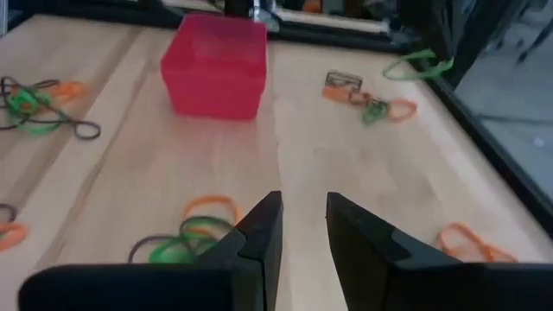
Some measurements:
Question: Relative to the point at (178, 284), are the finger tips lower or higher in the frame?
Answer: higher

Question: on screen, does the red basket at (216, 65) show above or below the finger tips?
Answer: above

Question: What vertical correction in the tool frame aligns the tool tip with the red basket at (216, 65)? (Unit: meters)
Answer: 0.035 m up

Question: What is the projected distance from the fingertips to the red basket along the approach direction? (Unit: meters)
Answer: 0.398 m

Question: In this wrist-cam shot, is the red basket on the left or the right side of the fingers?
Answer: left

